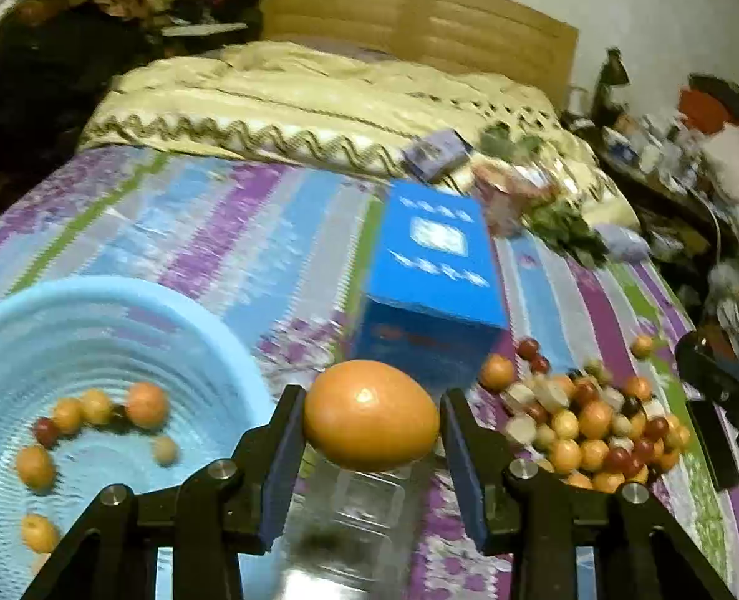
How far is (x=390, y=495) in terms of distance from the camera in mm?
209

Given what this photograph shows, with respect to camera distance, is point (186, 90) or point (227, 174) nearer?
point (227, 174)

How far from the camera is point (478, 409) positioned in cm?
37.2

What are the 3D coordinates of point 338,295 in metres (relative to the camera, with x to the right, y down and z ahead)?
(-0.039, -0.006, 0.481)

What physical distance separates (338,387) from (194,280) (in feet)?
1.358

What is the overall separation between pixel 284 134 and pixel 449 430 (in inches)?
29.14

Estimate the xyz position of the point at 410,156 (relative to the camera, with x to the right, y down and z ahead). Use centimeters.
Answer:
(7.9, -28.1, 71.2)

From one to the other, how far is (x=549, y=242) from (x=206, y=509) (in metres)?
0.755

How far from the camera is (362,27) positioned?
4.492 feet

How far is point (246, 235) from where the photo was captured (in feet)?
1.781

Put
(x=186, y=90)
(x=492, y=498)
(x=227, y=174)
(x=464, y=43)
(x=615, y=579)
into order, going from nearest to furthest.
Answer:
(x=615, y=579) → (x=492, y=498) → (x=227, y=174) → (x=186, y=90) → (x=464, y=43)

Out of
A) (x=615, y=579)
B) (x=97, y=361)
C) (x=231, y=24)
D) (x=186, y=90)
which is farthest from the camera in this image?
(x=231, y=24)

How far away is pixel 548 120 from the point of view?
114.3cm

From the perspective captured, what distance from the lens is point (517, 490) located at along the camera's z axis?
68 millimetres

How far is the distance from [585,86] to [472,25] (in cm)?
60.8

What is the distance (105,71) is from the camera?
0.867m

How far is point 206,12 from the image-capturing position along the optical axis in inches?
44.96

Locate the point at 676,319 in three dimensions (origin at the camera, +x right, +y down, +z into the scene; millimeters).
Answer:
(597, 37, 570)

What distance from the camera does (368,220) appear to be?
0.627 metres

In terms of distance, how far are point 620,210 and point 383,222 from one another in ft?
2.615

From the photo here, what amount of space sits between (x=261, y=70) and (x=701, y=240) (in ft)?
5.781

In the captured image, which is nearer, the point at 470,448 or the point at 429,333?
the point at 470,448

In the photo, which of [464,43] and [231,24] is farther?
[464,43]
